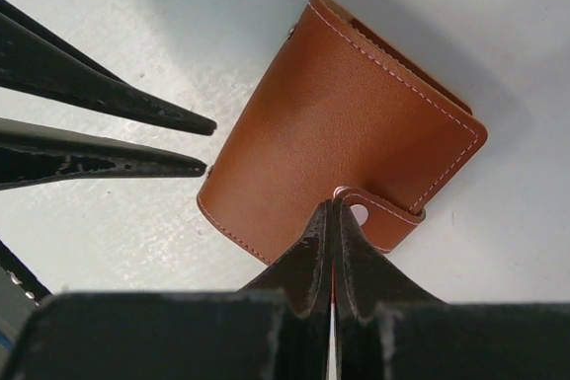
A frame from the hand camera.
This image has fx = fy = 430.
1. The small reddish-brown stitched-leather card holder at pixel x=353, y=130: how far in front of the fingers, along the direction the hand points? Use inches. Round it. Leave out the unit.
1
